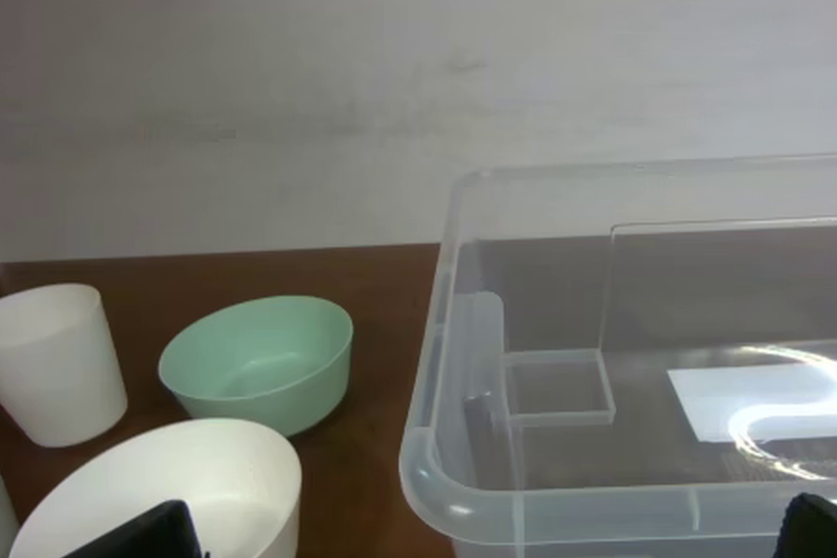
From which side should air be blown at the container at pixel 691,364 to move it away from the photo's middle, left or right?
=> Left.
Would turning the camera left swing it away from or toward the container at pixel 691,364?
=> Away from.
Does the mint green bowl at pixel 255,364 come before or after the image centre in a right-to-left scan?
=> After.
